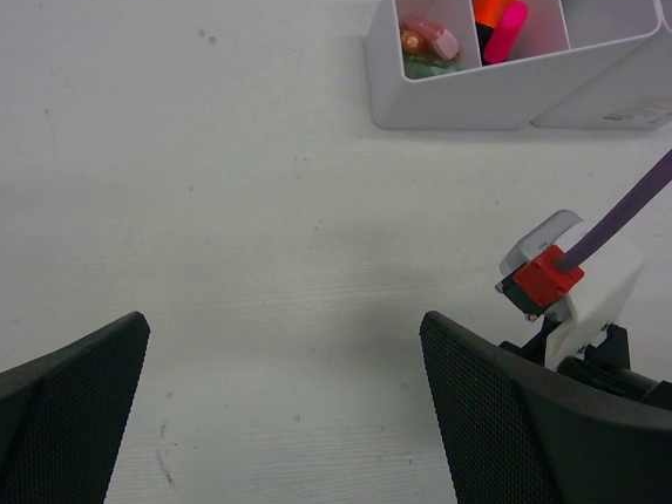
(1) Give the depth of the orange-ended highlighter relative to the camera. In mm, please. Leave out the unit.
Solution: 344
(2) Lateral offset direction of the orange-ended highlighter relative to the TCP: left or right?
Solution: right
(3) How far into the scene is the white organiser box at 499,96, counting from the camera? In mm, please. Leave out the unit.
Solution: 344
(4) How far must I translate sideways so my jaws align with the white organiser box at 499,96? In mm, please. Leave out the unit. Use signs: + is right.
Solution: 158
